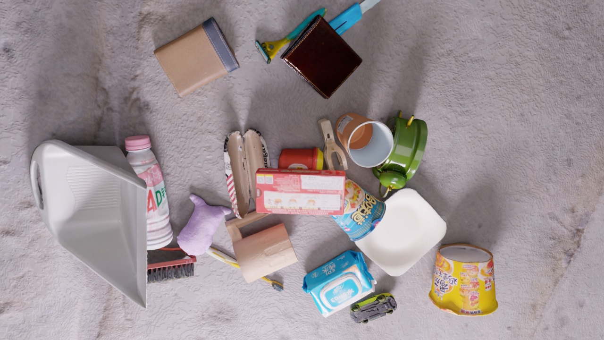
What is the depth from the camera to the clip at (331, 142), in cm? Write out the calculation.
Opposite edges: (319, 119), (334, 169)
Actual span parallel to the image plane ≈ 9.8 cm
Span in pixels = √((334 - 319)² + (169 - 119)²) = 52 px
Focal length ≈ 430 px
Depth = focal length · actual span / span in pixels = 430 · 9.8 / 52 = 81.0 cm
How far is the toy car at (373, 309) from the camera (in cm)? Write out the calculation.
Opposite edges: (350, 316), (395, 299)
Actual span parallel to the image plane ≈ 10.3 cm
Span in pixels = √((395 - 350)² + (316 - 299)²) = 48 px
Depth = focal length · actual span / span in pixels = 430 · 10.3 / 48 = 92.3 cm
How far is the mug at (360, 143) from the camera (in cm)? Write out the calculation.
Opposite edges: (337, 137), (393, 137)
Actual span parallel to the image plane ≈ 9.8 cm
Span in pixels = 393 - 337 = 56 px
Depth = focal length · actual span / span in pixels = 430 · 9.8 / 56 = 75.2 cm
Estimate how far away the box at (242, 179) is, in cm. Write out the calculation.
Opposite edges: (230, 132), (243, 217)
Actual span parallel to the image plane ≈ 15.4 cm
Span in pixels = √((243 - 230)² + (217 - 132)²) = 86 px
Depth = focal length · actual span / span in pixels = 430 · 15.4 / 86 = 77.0 cm
